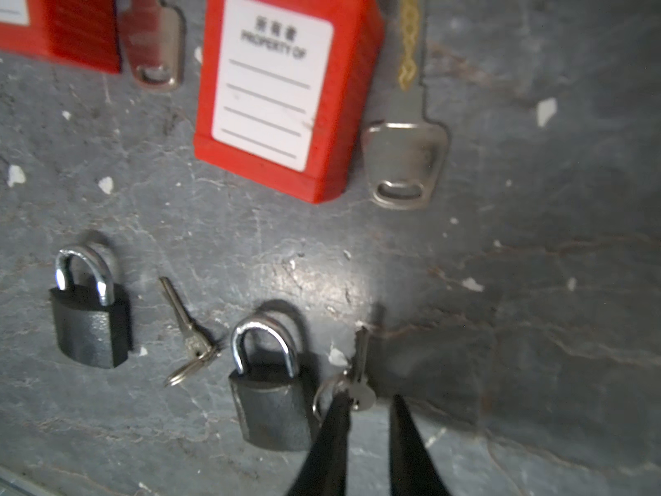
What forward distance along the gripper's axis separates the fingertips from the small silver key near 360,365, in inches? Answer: 0.4
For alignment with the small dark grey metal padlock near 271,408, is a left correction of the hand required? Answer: Yes.
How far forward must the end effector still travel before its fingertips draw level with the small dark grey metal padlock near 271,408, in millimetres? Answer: 6
